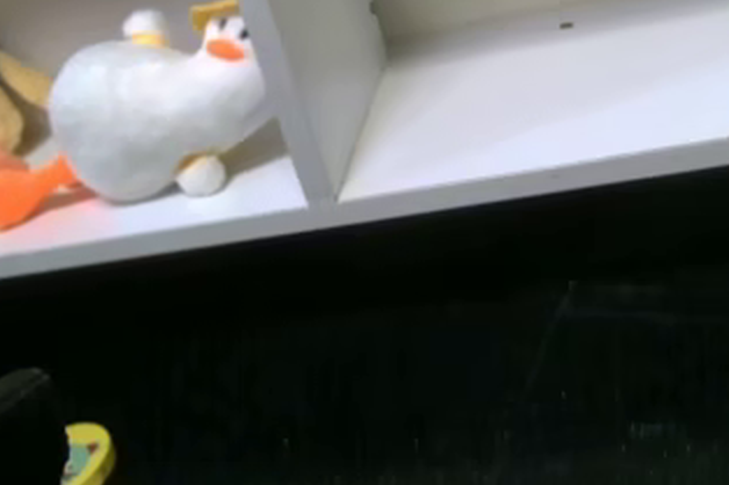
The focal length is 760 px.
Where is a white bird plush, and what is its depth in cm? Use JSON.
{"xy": [154, 105], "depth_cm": 34.1}
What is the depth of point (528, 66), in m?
0.408
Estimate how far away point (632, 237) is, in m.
0.394
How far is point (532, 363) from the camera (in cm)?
33.4
